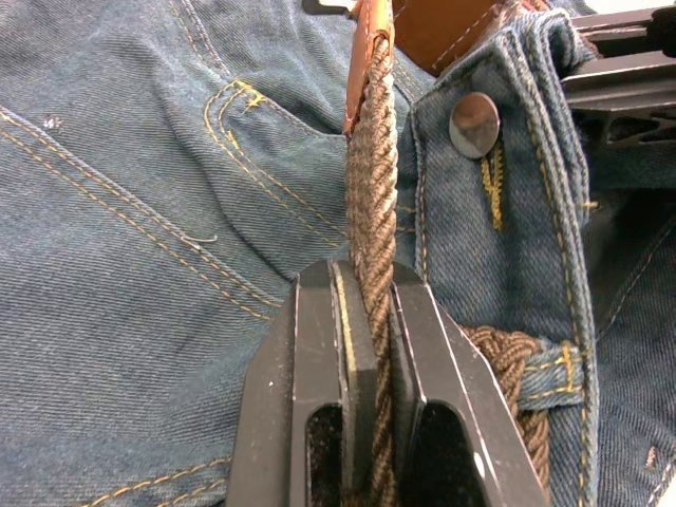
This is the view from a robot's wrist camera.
The z-distance from the camera to the brown woven braided belt near x=371, y=190 is 7.7 centimetres.
The segment joining the metal waist button near x=473, y=124 and the point at x=504, y=39 has a length of 2.0 centimetres.
The range from the camera to the point at x=321, y=218 is 15.7 centimetres.
